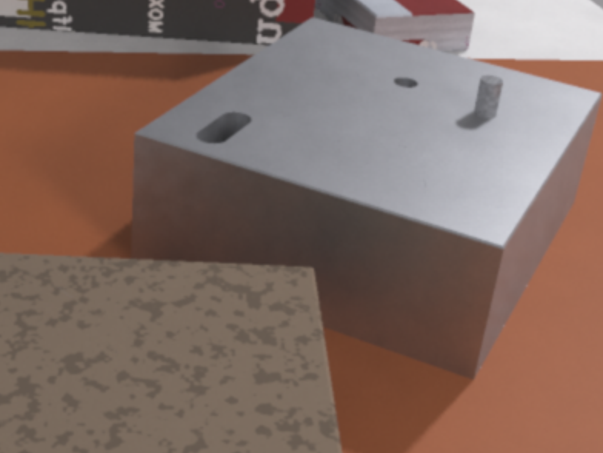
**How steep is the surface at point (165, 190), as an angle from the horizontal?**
90 deg.

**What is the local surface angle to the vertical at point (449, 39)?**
0 deg.

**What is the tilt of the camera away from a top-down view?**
60 deg.

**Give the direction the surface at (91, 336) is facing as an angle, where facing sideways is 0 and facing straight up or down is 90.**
90 deg.

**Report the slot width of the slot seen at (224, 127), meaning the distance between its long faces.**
0.008 m.

